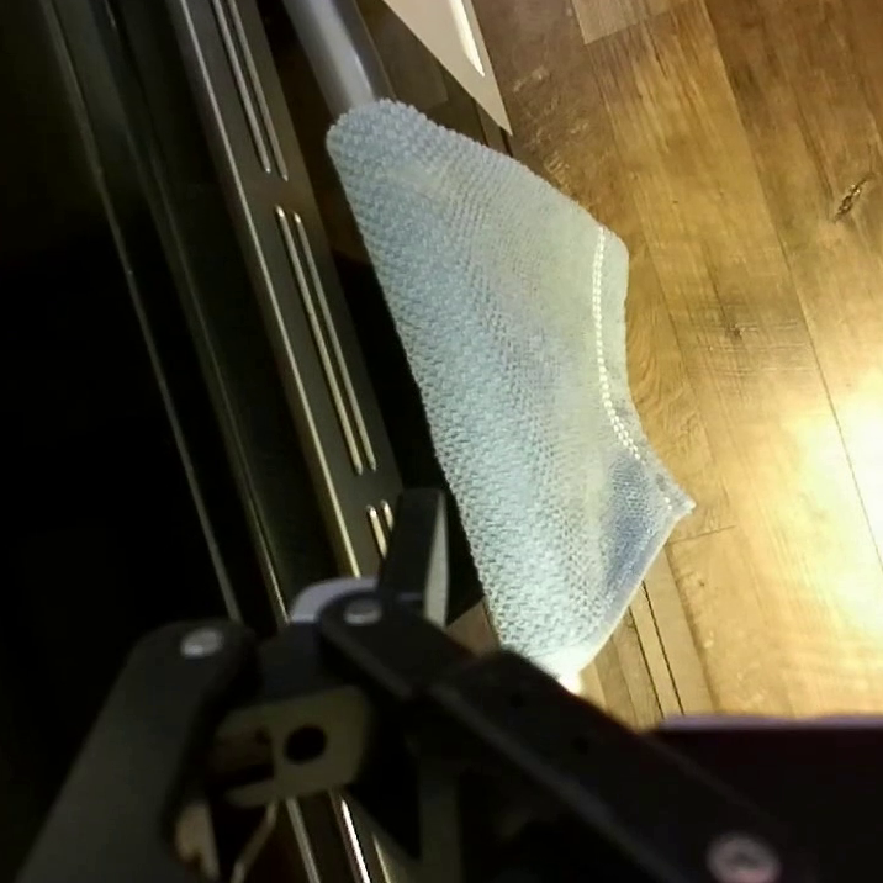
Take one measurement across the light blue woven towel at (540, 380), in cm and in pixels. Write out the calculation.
True size ≈ 20.7 cm
Endpoints: (453, 132), (622, 615)
Size in the image = √((622 − 453)² + (615 − 132)²) = 512 px
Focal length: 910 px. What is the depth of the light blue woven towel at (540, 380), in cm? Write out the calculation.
Distance from the camera = focal length × true size ÷ size in the image = 910 × 20.7 ÷ 512 = 36.8 cm
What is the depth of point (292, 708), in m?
0.11
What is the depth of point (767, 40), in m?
1.09
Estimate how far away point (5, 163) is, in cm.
29.1
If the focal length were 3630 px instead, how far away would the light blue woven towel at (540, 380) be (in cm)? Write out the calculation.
Distance from the camera = focal length × true size ÷ size in the image = 3630 × 20.7 ÷ 512 = 146.8 cm
